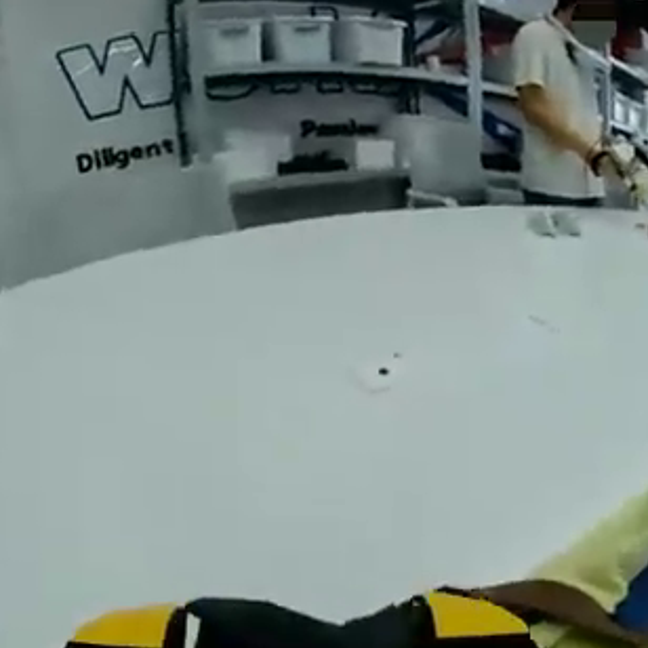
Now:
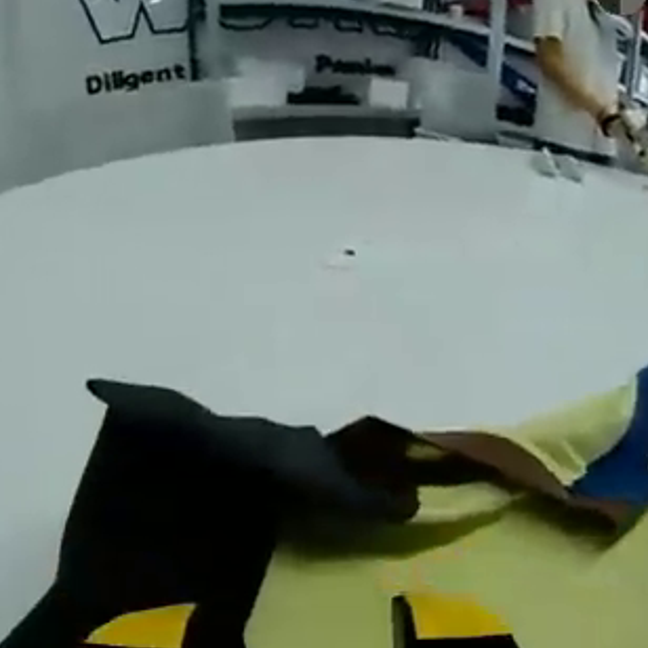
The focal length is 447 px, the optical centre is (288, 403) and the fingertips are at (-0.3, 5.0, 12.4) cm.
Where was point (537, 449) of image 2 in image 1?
[585, 583]
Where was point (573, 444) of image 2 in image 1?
[618, 568]
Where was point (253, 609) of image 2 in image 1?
out of view
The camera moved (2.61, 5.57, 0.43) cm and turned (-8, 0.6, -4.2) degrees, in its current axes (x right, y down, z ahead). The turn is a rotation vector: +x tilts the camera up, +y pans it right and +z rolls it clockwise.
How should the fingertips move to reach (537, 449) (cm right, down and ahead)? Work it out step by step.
Match in image 1: (585, 583)
Lens distortion: too large to triangulate
Depth by eye ≈ 19.2 cm
Right of the camera ≈ 12.1 cm
Down from the camera ≈ 2.2 cm
Offset = (right, down, depth) − fingertips = (12.1, 2.2, 19.2) − (-0.3, 5.0, 12.4) = (12.4, -2.8, 6.8) cm
Between the fingers? no
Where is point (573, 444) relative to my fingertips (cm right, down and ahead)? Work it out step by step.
Match in image 1: (618, 568)
Lens distortion: too large to triangulate
Depth by eye ≈ 19.6 cm
Right of the camera ≈ 14.7 cm
Down from the camera ≈ 2.1 cm
Offset = (right, down, depth) − fingertips = (14.7, 2.1, 19.6) − (-0.3, 5.0, 12.4) = (15.0, -2.9, 7.2) cm
Between the fingers? no
